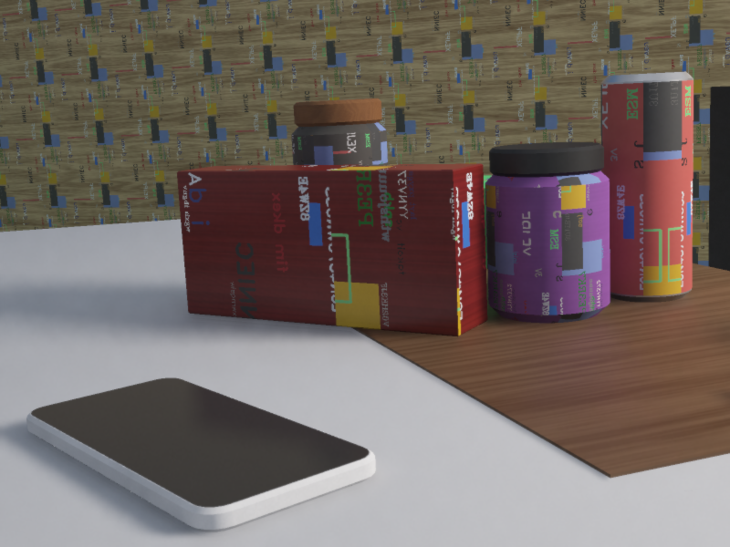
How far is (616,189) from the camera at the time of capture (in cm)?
59.8

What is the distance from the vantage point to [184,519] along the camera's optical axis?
1.050ft

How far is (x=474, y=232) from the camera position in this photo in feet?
1.81

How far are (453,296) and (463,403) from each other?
4.53 inches

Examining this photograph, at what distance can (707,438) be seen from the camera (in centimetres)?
37.2

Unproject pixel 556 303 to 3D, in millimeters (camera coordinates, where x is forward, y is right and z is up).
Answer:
(555, 105, -16)

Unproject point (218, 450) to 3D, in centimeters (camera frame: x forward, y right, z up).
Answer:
(36.5, -5.3, -6.4)

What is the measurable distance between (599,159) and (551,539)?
0.993 feet

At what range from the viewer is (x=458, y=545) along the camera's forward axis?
0.30m

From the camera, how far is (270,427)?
1.275 feet

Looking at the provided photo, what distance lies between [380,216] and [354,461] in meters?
0.23

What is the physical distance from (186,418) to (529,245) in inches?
9.11

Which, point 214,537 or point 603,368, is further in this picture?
point 603,368

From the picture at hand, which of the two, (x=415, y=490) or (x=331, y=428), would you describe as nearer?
(x=415, y=490)

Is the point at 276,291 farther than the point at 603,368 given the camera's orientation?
Yes

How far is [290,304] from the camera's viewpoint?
595 mm

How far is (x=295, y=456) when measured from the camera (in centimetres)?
35.6
